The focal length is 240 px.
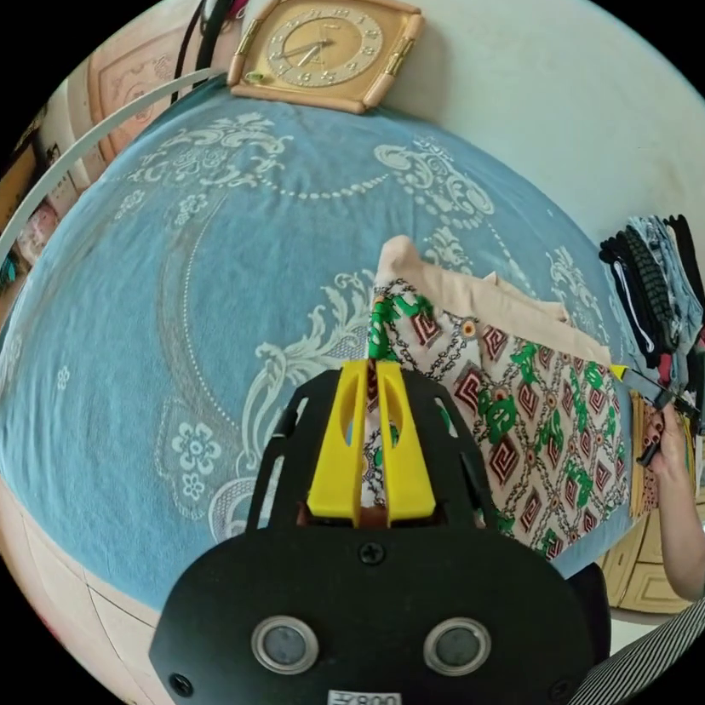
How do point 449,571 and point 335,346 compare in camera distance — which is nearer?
point 449,571

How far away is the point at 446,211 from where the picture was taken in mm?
311

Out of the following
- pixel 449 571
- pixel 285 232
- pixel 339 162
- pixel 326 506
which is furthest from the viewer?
pixel 339 162

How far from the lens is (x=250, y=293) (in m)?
0.200

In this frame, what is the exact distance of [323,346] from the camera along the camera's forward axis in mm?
200

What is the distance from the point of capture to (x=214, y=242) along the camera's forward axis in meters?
0.209

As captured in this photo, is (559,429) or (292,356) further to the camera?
(559,429)

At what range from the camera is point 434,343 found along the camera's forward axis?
0.719 ft

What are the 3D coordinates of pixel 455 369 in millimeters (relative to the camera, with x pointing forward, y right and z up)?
(217, 101, -15)

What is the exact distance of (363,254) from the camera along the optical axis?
0.244 metres

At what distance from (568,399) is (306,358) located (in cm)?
37.0

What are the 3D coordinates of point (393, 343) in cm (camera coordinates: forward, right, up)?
(20.2, 3.5, 0.8)

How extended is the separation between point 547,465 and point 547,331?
7.70 inches

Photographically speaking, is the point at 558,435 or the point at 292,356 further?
the point at 558,435

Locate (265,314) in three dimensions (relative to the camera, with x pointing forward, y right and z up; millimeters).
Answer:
(197, -75, 33)

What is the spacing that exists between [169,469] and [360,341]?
191 millimetres

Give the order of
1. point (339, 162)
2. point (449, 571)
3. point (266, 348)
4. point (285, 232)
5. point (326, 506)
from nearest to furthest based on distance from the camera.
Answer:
point (449, 571) → point (326, 506) → point (266, 348) → point (285, 232) → point (339, 162)

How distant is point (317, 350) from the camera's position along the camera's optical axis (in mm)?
198

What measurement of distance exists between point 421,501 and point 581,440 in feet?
1.278

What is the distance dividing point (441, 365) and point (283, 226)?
0.713 ft

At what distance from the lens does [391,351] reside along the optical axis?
0.199m

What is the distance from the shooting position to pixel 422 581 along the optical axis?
0.035m

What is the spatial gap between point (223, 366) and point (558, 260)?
632 millimetres
